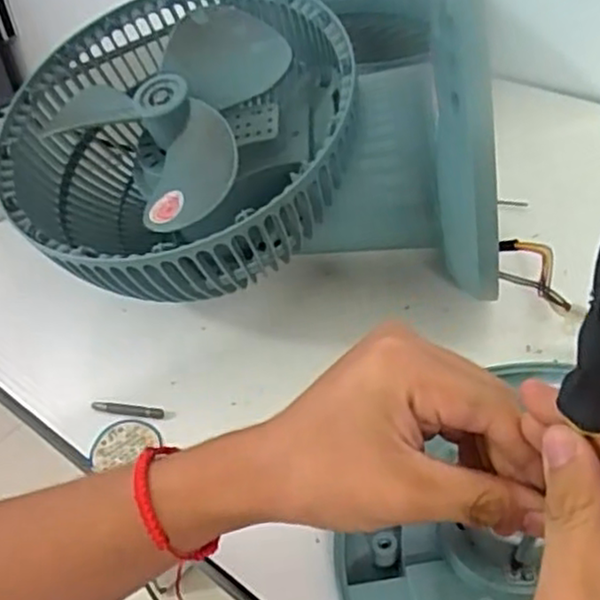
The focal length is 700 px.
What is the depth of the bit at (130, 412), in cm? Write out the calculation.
Edges: (91, 405), (170, 416)
True span ≈ 5.3 cm
Span in pixels = √((170 - 91)² + (416 - 405)²) = 80 px
Depth = focal length · true span / span in pixels = 700 · 5.3 / 80 = 46.4 cm
